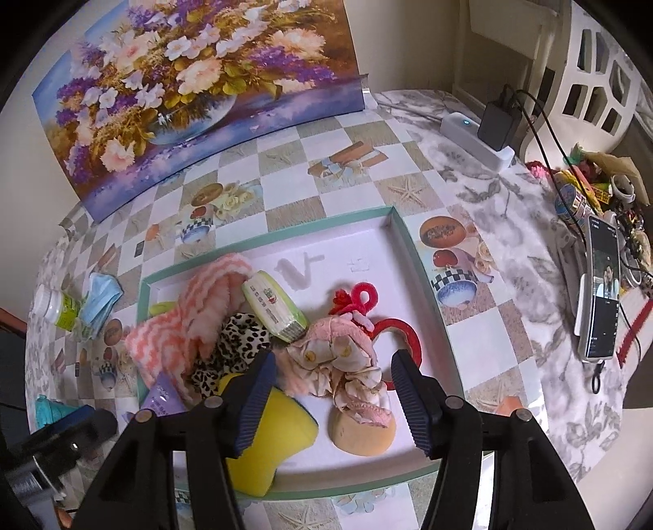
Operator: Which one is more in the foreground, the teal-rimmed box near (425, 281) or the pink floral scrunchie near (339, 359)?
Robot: the pink floral scrunchie
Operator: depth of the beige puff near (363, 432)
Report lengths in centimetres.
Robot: approx. 16.7cm
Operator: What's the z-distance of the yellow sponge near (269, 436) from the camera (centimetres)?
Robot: approx. 14.3cm
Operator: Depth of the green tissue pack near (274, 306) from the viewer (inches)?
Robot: approx. 6.4in
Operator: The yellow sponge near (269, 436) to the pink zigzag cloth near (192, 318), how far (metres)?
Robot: approx. 0.114m
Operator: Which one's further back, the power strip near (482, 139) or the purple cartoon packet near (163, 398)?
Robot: the power strip
